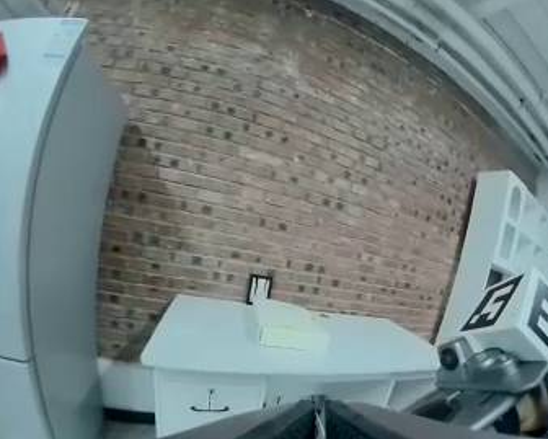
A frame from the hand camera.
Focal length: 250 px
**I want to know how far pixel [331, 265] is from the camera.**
129 cm

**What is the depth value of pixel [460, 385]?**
11 cm

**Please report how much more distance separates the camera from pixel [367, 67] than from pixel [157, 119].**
24 cm

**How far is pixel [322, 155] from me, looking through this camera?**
128 cm

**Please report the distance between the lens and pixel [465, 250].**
142 cm

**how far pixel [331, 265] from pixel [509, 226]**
129 cm

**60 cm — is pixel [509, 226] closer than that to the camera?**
No

